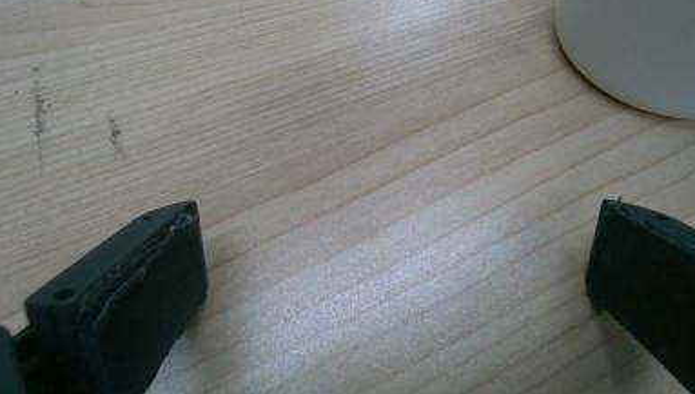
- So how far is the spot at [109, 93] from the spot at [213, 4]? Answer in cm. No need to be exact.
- ~5 centimeters
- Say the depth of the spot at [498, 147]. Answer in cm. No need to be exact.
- ~12 centimeters
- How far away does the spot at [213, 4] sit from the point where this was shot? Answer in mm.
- ~146 millimeters
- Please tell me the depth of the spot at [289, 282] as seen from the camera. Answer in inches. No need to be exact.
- ~4 inches
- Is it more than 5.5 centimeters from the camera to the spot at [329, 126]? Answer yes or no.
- yes
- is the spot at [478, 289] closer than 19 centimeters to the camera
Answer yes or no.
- yes
